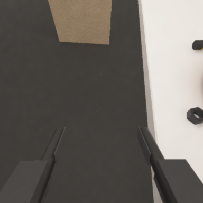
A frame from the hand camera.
Between point (x=126, y=17) and point (x=94, y=111), the lens is nearest to point (x=94, y=111).
The estimated depth of the nut near (x=198, y=113) from the camera is 19 cm.
Looking through the camera, point (x=71, y=63) is about 146 cm away.
distance from point (x=71, y=63) to the nut near (x=198, y=113) is roughly 142 cm
The segment joining point (x=94, y=111) and point (x=104, y=16) has a length of 95 cm.
Point (x=135, y=129) is at a depth of 107 cm.
Weighing point (x=104, y=16) against point (x=1, y=159) for camera distance, the nearer is point (x=1, y=159).
